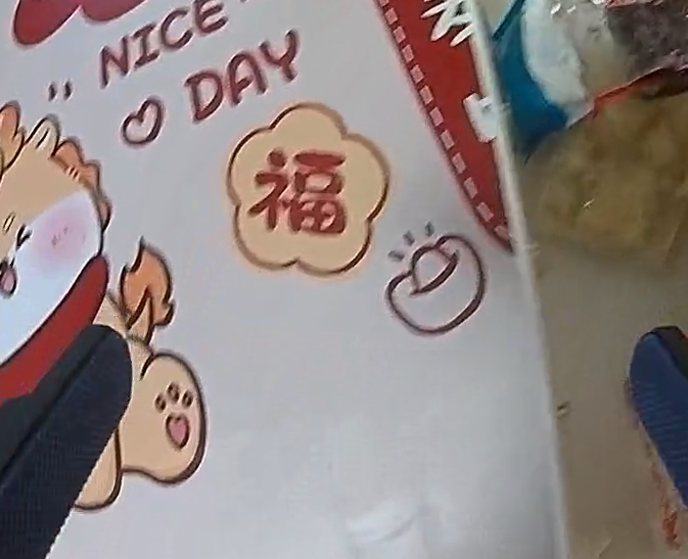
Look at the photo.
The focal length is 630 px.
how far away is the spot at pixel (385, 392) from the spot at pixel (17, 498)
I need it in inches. 8 inches
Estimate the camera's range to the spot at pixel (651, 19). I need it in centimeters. 21 centimeters
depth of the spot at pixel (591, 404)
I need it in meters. 0.23 meters
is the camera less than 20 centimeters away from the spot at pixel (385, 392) no
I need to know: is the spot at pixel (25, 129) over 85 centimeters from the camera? no
